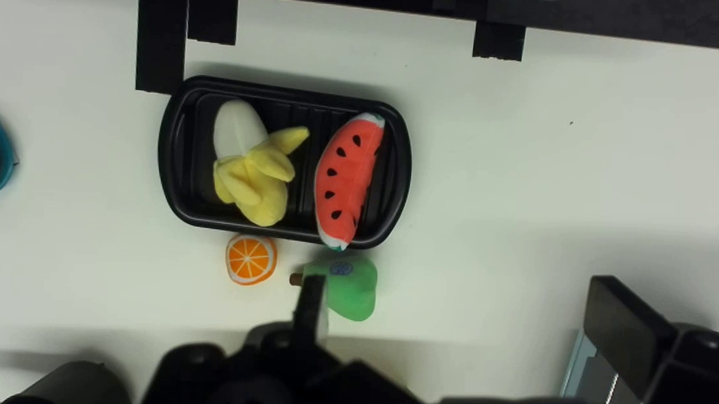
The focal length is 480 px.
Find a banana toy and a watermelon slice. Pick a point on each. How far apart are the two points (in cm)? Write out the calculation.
Banana toy: at (250, 169), depth ~ 46.7 cm
Watermelon slice: at (348, 179), depth ~ 46.8 cm
Difference in the image plane ~ 9.5 cm
Depth difference = 46.8 - 46.7 = 0.1 cm
Distance = sqrt(difference in the image plane**2 + depth difference**2) = sqrt(9.5**2 + 0.1**2) = 9.5 cm
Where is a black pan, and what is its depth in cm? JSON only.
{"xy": [301, 196], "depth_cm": 52.2}
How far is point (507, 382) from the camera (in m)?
0.569
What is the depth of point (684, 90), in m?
0.491
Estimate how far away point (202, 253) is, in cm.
54.4
